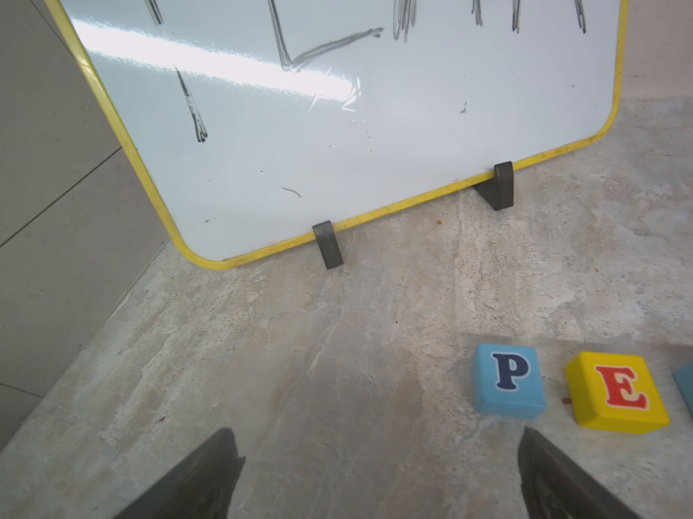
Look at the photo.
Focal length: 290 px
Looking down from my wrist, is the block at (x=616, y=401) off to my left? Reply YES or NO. NO
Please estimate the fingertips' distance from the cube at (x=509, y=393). 0.073 m
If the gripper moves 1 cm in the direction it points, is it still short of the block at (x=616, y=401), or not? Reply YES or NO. YES
